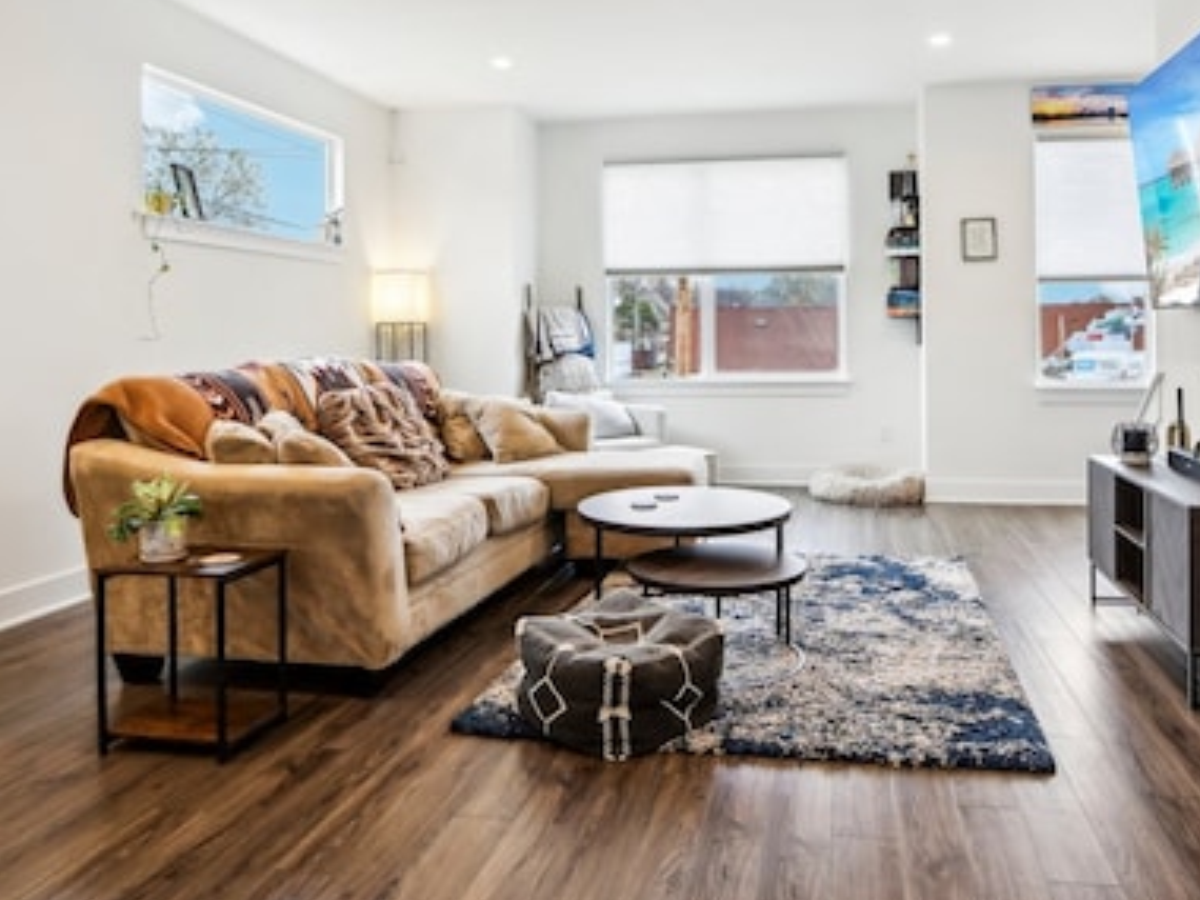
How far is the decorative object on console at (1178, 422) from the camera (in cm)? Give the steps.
Endpoints: (1178, 386), (1178, 450)
Real size ≈ 24.2 cm
Apparent size = 450 - 386 = 64 px
Focal length ≈ 950 px
Distance = focal length · real size / apparent size = 950 · 24.2 / 64 = 359.2 cm
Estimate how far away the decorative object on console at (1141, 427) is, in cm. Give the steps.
Endpoints: (1155, 372), (1142, 466)
Real size ≈ 35.2 cm
Apparent size = √((1155 - 1142)² + (466 - 372)²) = 95 px
Distance = focal length · real size / apparent size = 950 · 35.2 / 95 = 352.0 cm
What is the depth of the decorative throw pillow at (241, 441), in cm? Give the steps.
Endpoints: (205, 442), (276, 446)
Real size ≈ 22.0 cm
Apparent size = √((276 - 205)² + (446 - 442)²) = 71 px
Distance = focal length · real size / apparent size = 950 · 22.0 / 71 = 294.4 cm
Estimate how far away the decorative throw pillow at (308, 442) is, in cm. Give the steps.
Endpoints: (269, 412), (352, 467)
Real size ≈ 31.9 cm
Apparent size = √((352 - 269)² + (467 - 412)²) = 100 px
Distance = focal length · real size / apparent size = 950 · 31.9 / 100 = 303.1 cm
